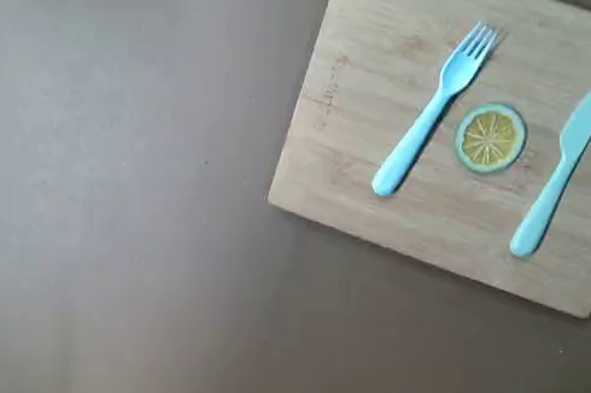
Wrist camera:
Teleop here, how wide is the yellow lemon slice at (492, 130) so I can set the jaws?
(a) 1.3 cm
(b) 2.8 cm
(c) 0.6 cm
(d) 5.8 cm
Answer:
d
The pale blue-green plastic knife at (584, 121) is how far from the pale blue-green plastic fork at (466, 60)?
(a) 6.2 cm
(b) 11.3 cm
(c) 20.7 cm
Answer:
b
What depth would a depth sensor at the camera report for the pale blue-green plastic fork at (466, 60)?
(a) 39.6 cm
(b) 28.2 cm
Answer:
a
